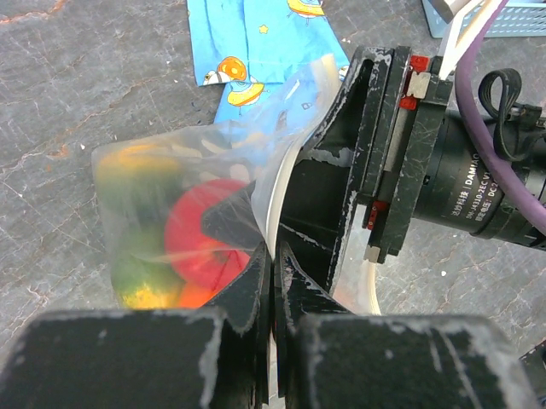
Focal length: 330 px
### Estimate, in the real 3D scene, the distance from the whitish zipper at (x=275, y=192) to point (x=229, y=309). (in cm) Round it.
Approx. 6 centimeters.

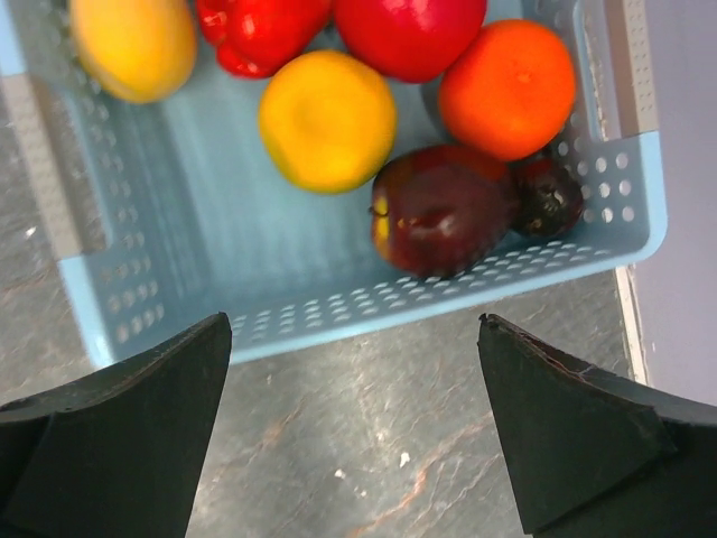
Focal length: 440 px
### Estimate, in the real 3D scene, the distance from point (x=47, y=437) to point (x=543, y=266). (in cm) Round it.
Approx. 23 centimeters.

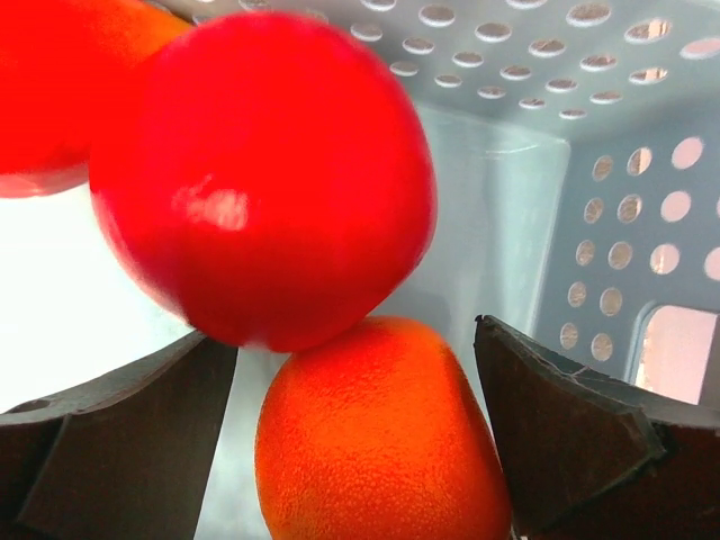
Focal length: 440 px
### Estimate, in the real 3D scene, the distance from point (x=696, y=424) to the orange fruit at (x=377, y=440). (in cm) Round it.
Approx. 6 centimeters.

